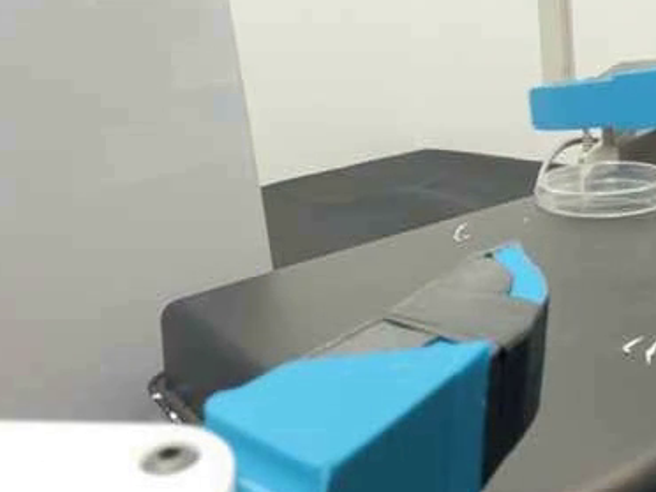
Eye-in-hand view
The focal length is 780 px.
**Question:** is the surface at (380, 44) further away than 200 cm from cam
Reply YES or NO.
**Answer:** NO

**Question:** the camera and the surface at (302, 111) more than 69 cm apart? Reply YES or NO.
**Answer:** YES

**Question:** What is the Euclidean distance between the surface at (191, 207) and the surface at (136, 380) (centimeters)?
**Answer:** Approximately 9.4 cm

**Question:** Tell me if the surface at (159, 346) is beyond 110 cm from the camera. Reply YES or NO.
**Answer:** NO

